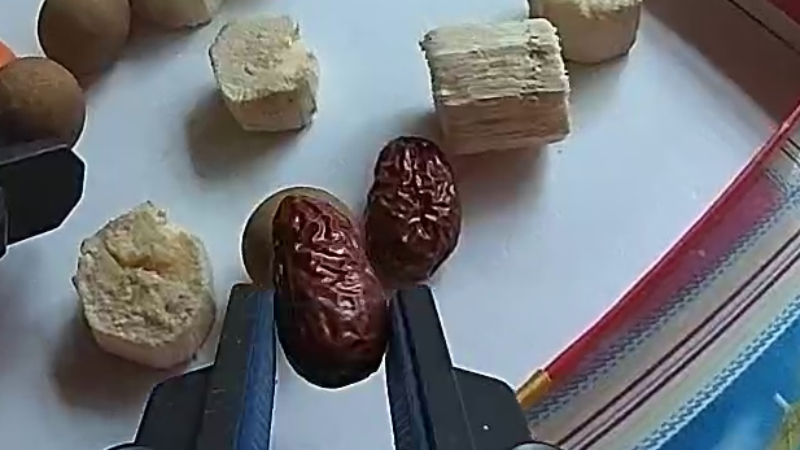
With 12 o'clock as straight ahead, which is closer to the direction of the brown round fruit at (82,29) for a viewer at the camera looking where it looks: 9 o'clock or 3 o'clock? 9 o'clock
If the wrinkled red date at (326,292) were moved to the other side of the brown round fruit at (82,29), which way would it travel in the picture, left or right? left
With view-space z negative in front of the camera, would the wrinkled red date or the brown round fruit at (82,29) have a z of smaller magnitude? Answer the wrinkled red date or the brown round fruit at (82,29). the wrinkled red date
Rebuilding this photo as paper cutout layers, should the brown round fruit at (82,29) be placed in front of the wrinkled red date? no
